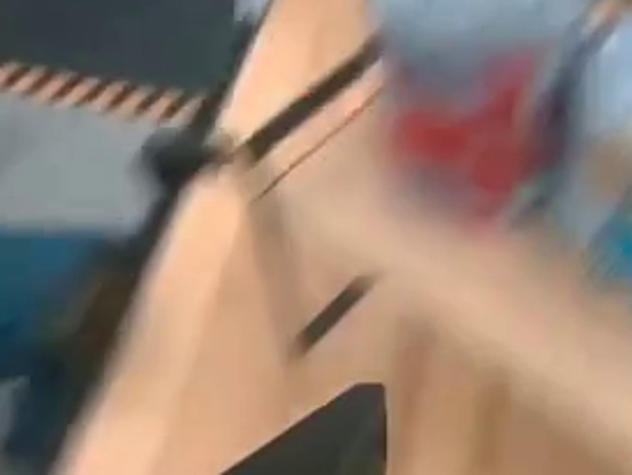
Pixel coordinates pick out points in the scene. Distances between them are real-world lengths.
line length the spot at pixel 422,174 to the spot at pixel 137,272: 257 mm.
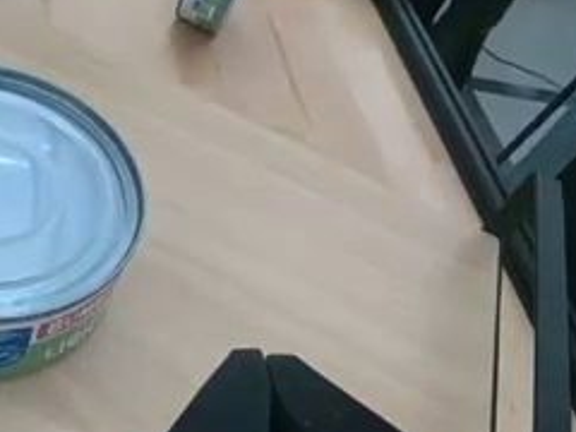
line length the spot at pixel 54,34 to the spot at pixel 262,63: 316 mm.
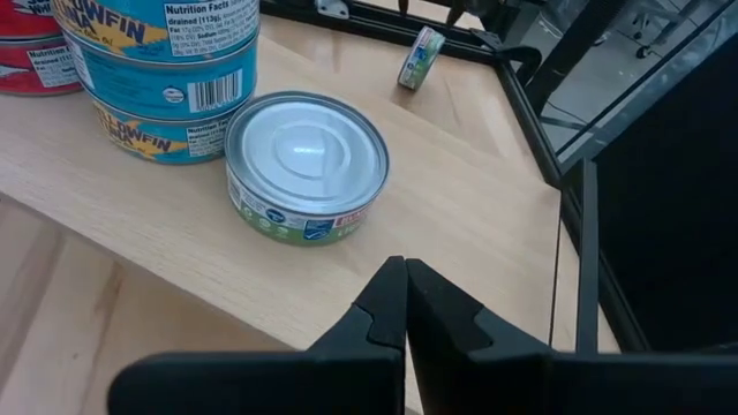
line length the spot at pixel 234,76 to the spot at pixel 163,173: 66 mm.
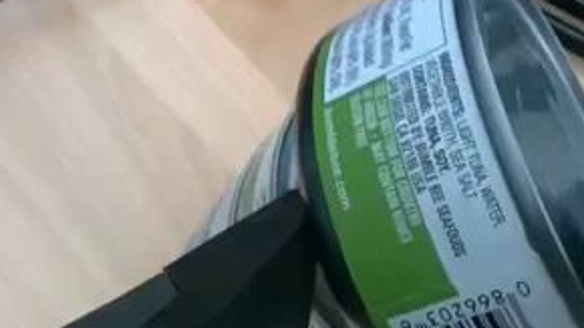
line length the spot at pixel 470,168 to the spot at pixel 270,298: 32 mm.
